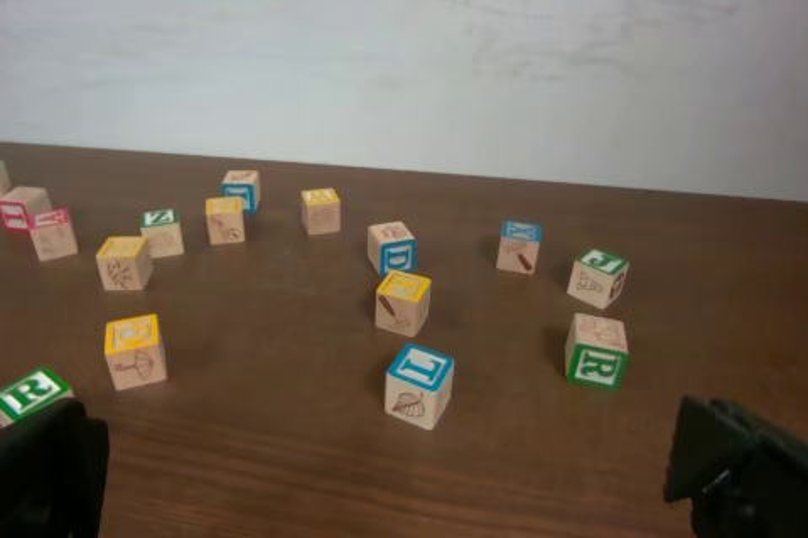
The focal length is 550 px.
The real width of the green-bordered cube near (597, 355) is roughly 1.4 inches.
The depth of the green-bordered cube near (597, 355) is 13.1 inches.
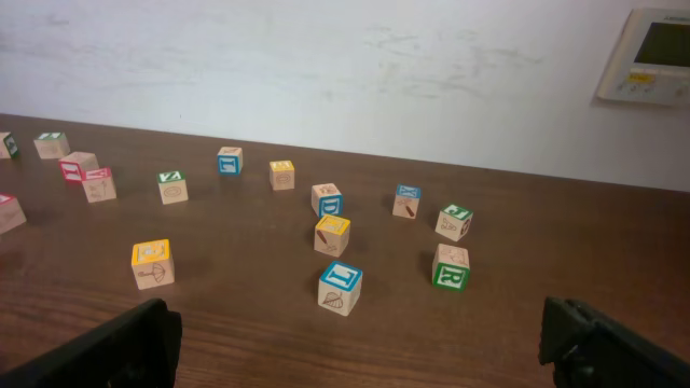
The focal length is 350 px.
The depth of the green-bordered cube near (456, 216) is 16.5 inches.
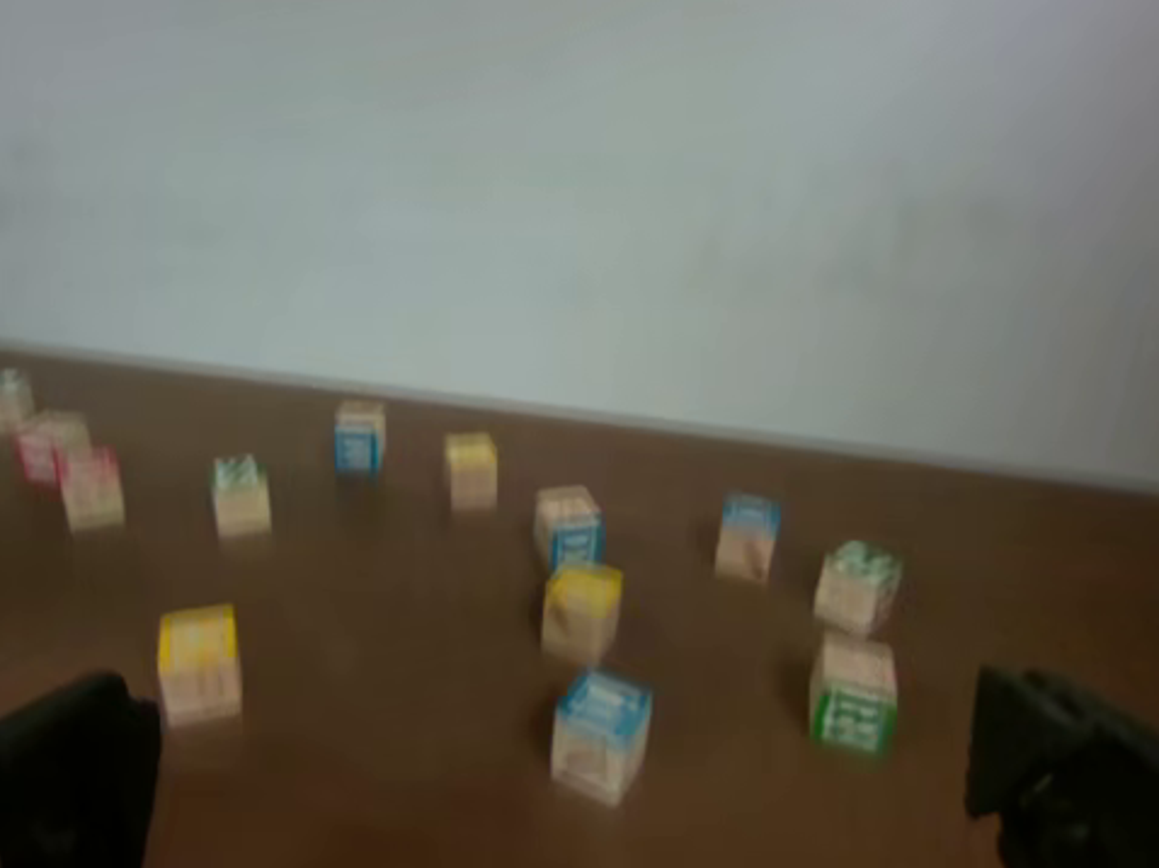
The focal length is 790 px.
The depth of the green-bordered cube near (854, 665) is 13.8 inches.
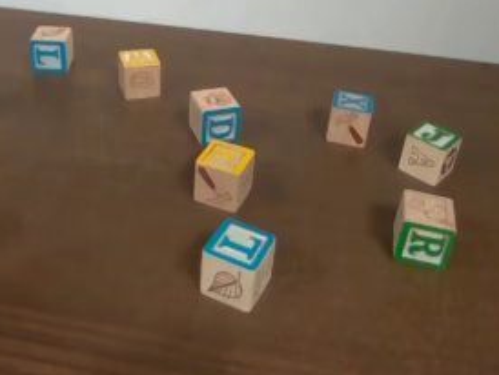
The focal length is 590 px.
The depth of the green-bordered cube near (425, 215) is 13.7 inches.
